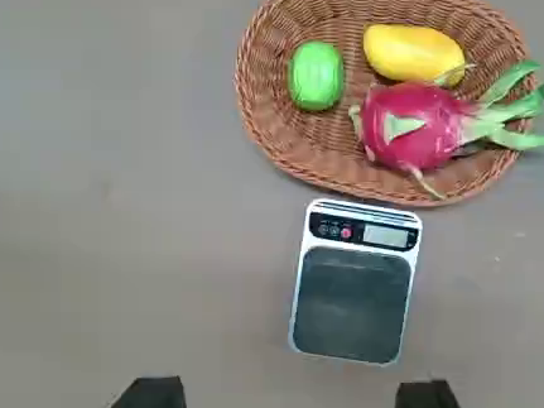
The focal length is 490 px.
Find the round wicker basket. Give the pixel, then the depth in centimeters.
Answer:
[287, 143], 60.8 centimeters

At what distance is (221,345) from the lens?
2.177 feet

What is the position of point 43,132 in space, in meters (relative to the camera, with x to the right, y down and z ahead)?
(-0.297, -0.093, 0.681)

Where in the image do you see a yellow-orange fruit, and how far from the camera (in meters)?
[413, 53], 0.544 meters

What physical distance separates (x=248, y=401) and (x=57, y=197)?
375mm

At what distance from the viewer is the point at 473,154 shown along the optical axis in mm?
575

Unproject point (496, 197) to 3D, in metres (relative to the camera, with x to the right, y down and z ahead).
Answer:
(0.288, -0.009, 0.600)

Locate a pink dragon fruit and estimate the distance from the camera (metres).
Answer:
[413, 128], 0.489 metres

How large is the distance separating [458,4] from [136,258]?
50.6 centimetres

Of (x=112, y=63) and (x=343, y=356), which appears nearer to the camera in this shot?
(x=343, y=356)

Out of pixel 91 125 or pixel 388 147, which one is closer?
pixel 388 147

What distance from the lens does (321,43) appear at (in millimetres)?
558

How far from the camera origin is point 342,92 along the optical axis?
612 mm

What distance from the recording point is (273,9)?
56.8 cm

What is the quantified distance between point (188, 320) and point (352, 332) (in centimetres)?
22.3

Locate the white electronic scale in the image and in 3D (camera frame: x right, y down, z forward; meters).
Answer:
[354, 282], at (0.104, 0.100, 0.609)

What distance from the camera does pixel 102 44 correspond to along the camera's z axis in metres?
0.66

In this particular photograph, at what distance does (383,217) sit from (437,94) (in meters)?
0.17

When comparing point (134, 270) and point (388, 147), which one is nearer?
point (388, 147)

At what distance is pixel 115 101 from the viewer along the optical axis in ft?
2.18

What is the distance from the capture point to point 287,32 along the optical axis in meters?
0.60
